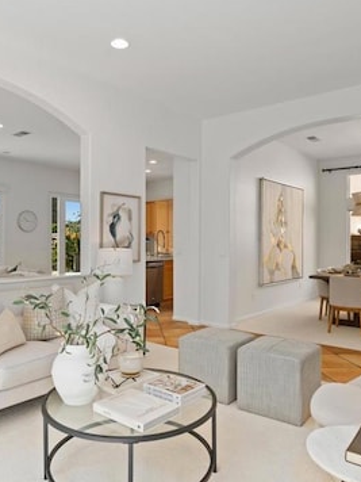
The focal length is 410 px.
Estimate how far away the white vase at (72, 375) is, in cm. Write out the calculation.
Endpoints: (75, 344), (75, 406)
Real span ≈ 31.6 cm
Span in the image = 406 − 344 = 62 px
Depth = focal length × real span / span in the image = 410 × 31.6 / 62 = 209.0 cm
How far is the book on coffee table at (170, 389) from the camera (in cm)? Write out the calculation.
Endpoints: (147, 379), (206, 394)
Real span ≈ 32.5 cm
Span in the image = √((206 − 147)² + (394 − 379)²) = 61 px
Depth = focal length × real span / span in the image = 410 × 32.5 / 61 = 218.4 cm
